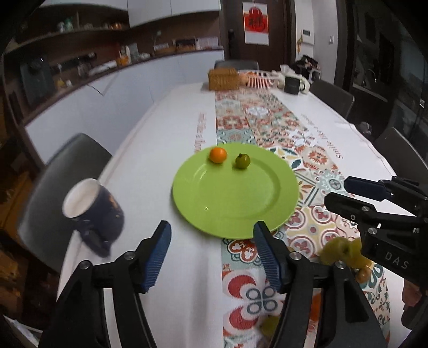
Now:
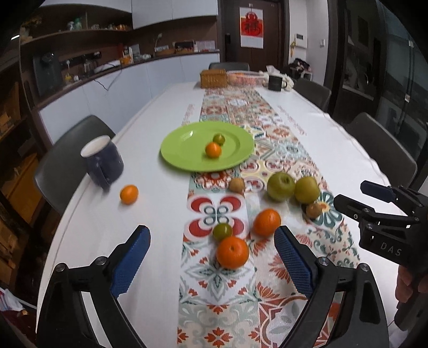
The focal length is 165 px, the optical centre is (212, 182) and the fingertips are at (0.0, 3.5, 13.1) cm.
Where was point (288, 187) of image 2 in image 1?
[348, 258]
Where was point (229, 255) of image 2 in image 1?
out of view
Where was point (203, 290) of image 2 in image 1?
out of view
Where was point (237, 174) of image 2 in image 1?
[282, 233]
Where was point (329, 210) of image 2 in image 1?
[372, 266]
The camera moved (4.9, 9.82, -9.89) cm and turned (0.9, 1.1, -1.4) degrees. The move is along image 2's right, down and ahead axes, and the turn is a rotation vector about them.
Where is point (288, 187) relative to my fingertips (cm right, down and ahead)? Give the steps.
Same point in image 1: (348, 258)
Lens distortion: too large to triangulate
Depth ≈ 24.1 cm
Right of the camera ≈ 12.1 cm
Down from the camera ≈ 0.9 cm
Offset = (right, down, depth) − fingertips = (12.1, 0.9, 24.1) − (0.0, 3.5, 13.1) = (12.1, -2.6, 11.0) cm
Between the fingers? no
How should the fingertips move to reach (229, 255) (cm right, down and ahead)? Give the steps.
Same point in image 1: out of view, so can't triangulate
Depth ≈ 17.8 cm
Right of the camera ≈ 2.0 cm
Down from the camera ≈ 8.5 cm
Offset = (right, down, depth) − fingertips = (2.0, 8.5, 17.8) − (0.0, 3.5, 13.1) = (2.0, 5.0, 4.7) cm
Between the fingers? no
